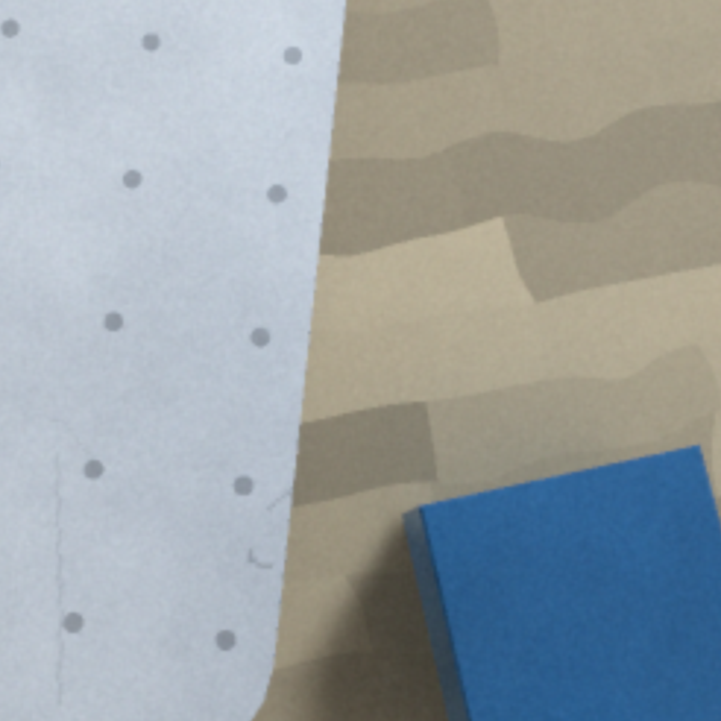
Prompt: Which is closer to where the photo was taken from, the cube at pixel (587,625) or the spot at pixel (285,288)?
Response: cube at pixel (587,625)

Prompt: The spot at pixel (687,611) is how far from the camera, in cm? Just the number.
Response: 16.8

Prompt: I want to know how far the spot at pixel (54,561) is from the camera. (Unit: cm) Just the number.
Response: 20.1

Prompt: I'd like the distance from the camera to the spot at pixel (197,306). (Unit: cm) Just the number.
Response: 20.8

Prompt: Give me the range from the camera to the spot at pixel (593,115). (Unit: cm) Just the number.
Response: 21.6

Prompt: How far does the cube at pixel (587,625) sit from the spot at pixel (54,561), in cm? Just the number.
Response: 8.3

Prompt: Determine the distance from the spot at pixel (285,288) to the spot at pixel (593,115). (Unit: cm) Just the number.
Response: 5.8

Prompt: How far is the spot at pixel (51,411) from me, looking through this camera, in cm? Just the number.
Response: 20.5

